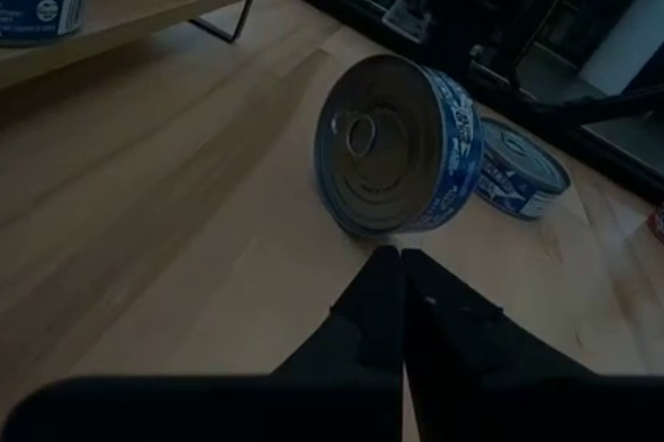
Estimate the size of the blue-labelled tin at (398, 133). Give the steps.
Physical span ≈ 8.0 cm
Endpoints: (398, 57), (398, 231)
Span in the image = 231 − 57 = 174 px
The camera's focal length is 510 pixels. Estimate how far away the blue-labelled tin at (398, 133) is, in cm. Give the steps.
Distance from the camera = focal length × physical span ÷ span in the image = 510 × 8.0 ÷ 174 = 23.4 cm
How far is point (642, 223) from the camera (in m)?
0.505
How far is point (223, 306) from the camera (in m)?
0.182
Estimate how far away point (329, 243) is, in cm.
24.0
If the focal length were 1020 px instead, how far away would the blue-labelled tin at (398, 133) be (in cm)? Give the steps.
Distance from the camera = focal length × physical span ÷ span in the image = 1020 × 8.0 ÷ 174 = 46.9 cm
